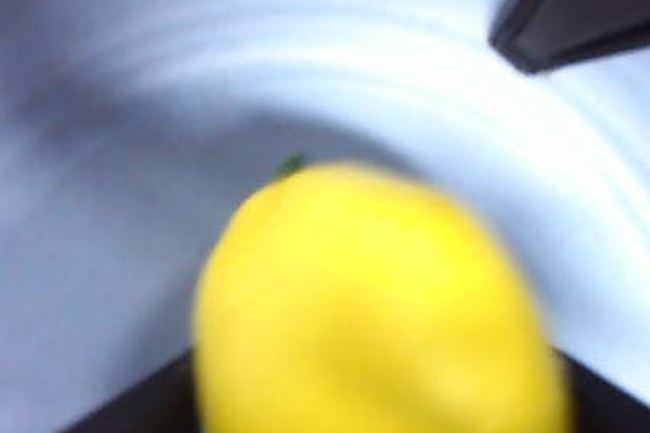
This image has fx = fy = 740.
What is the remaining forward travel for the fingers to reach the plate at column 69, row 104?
0.024 meters
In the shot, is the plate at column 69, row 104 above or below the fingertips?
above
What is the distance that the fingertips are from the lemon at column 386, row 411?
0.036 meters
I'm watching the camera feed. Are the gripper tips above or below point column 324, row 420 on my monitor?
above
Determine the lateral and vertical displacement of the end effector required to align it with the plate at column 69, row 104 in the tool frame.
left 0.057 meters, up 0.042 meters
